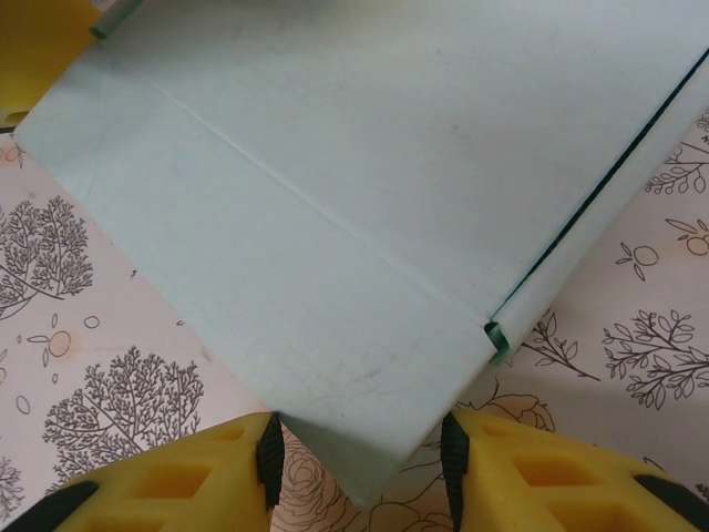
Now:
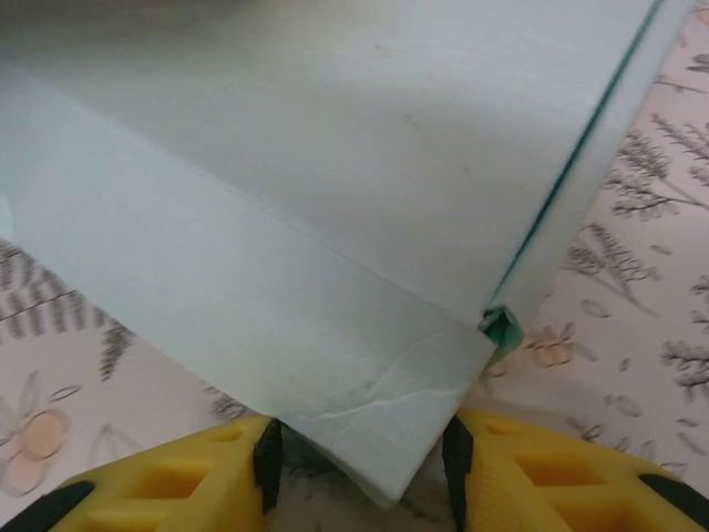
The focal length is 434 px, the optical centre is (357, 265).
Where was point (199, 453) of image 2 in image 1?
on the gripper
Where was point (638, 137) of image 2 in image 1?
out of view
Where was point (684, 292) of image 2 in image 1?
out of view
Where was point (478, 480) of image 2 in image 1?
on the gripper
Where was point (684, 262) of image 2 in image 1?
out of view
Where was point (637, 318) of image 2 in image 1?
out of view
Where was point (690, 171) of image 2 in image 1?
out of view
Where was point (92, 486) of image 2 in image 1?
on the gripper
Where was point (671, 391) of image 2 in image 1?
out of view
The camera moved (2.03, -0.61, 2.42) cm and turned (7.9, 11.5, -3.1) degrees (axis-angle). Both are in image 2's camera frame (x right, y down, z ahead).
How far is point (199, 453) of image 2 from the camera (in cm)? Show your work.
Match in image 1: it moves with the camera, so can't triangulate
Depth ~ 7.1 cm
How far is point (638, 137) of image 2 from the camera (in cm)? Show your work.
Match in image 1: out of view, so can't triangulate
Depth ~ 13.2 cm
